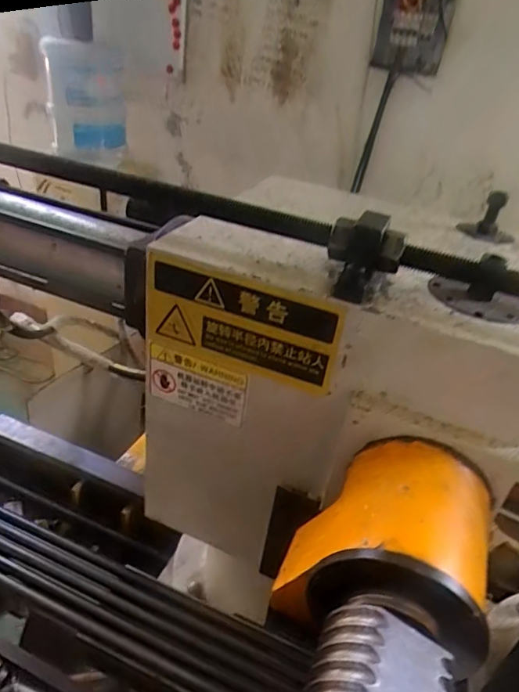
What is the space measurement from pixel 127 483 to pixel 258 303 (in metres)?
0.787

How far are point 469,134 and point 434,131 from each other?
9.1 centimetres

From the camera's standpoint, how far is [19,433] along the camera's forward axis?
3.857ft

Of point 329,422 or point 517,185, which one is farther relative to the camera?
point 517,185

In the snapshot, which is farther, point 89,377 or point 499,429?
point 89,377

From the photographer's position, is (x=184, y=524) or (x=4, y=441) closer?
(x=184, y=524)

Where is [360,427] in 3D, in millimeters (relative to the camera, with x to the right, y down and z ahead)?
(92, 74, 462)

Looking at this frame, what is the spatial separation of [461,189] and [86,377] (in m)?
1.178

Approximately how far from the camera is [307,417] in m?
0.504

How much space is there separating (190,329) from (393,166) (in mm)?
1150

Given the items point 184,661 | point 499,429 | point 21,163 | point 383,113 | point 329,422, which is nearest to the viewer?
point 184,661

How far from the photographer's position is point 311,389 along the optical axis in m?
0.488

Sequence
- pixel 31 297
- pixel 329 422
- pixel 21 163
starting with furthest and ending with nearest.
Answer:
pixel 31 297 > pixel 21 163 > pixel 329 422

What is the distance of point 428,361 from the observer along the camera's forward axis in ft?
1.401

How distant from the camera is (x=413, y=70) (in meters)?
1.333

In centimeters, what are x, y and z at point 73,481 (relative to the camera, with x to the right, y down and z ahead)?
(-40.9, 29.8, 112.0)

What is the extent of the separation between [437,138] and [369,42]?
31.5cm

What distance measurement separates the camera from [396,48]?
1300 mm

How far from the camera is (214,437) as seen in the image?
1.874ft

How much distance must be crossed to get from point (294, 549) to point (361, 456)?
10.0cm

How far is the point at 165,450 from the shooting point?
606 mm

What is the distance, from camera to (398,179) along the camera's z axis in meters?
1.448

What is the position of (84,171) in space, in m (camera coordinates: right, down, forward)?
(-0.173, -0.171, 0.498)
